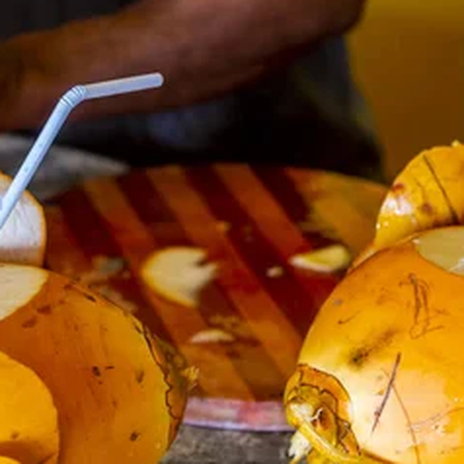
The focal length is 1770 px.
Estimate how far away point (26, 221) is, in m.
0.824
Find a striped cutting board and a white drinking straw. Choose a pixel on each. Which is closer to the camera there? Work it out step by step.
Striped cutting board: at (240, 254), depth ≈ 109.6 cm
White drinking straw: at (18, 188), depth ≈ 73.6 cm
Compare the depths: 73.6 < 109.6
Closer: white drinking straw
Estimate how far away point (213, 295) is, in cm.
103.7
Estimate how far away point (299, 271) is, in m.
1.069
